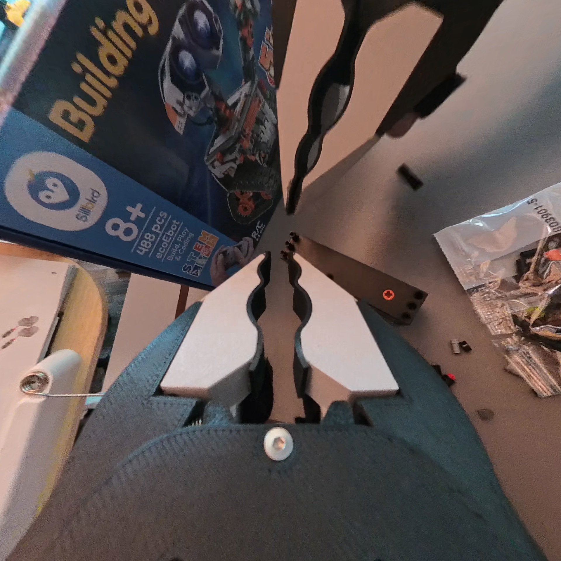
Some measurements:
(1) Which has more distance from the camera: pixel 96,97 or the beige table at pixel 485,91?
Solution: The farther one is the beige table at pixel 485,91.
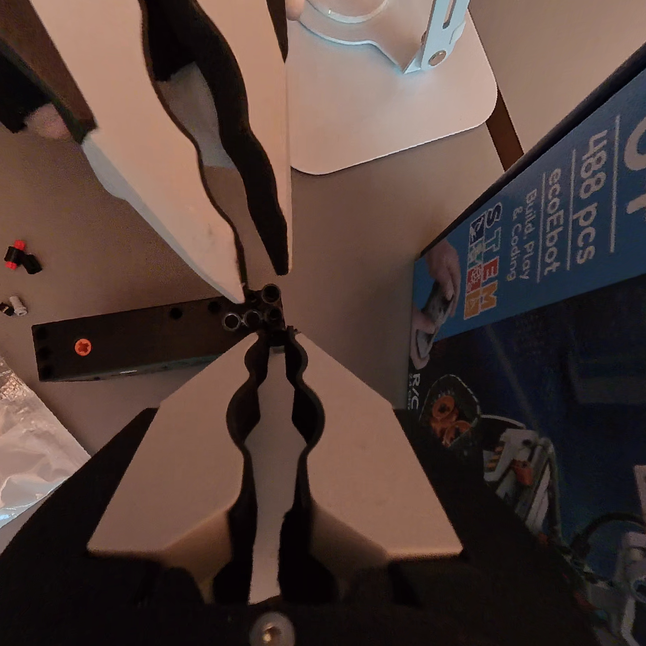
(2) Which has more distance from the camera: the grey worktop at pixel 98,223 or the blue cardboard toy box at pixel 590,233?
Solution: The farther one is the grey worktop.
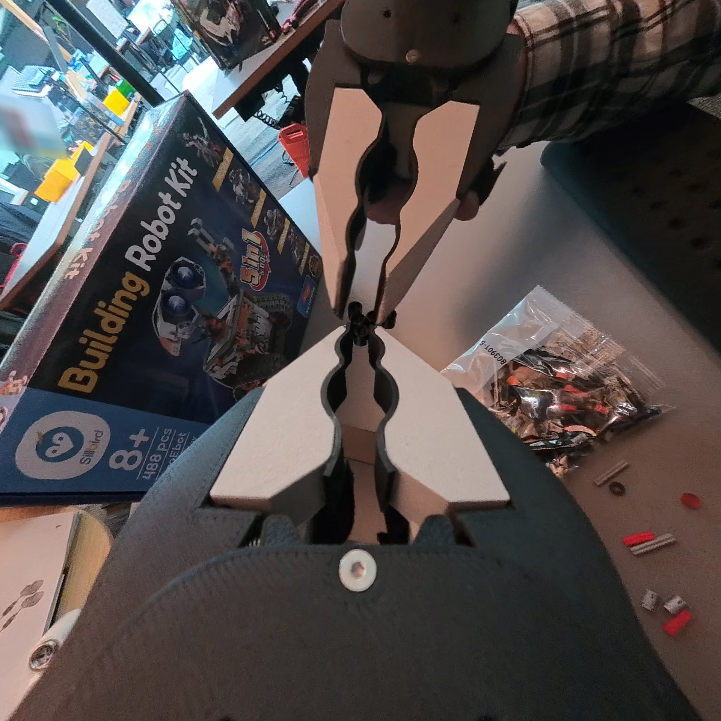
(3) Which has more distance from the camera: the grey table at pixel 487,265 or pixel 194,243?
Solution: The farther one is the grey table at pixel 487,265.
